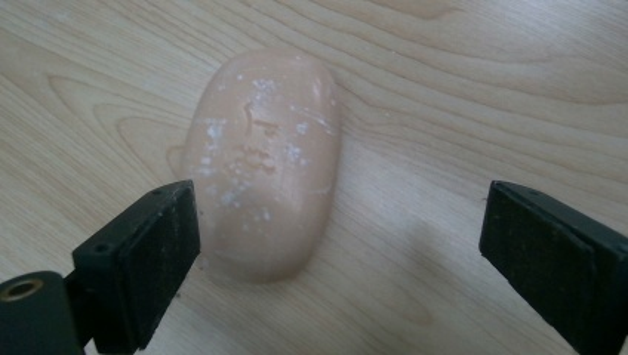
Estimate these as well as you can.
Operator: Let's figure out how wide the pale soap bar at <262, 151> is. I need it in cm.
Robot: 5.4
Operator: Report the longest visible dimension of the pale soap bar at <262, 151>. I need it in cm.
Robot: 8.6
